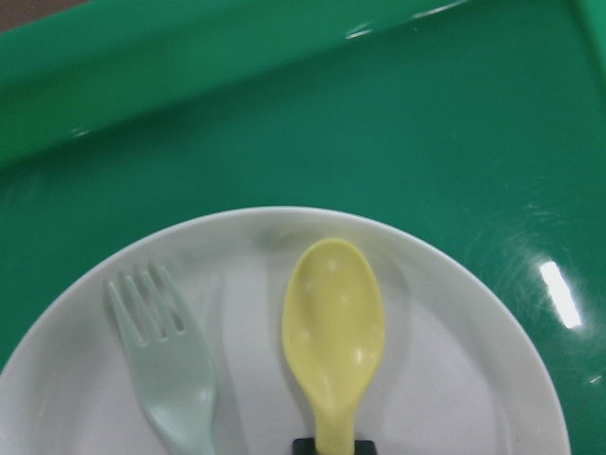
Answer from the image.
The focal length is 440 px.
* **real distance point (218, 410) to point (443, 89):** 0.14 m.
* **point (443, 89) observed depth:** 0.16 m.
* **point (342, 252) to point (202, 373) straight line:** 0.06 m.
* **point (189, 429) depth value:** 0.15 m.
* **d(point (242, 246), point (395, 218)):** 0.06 m.
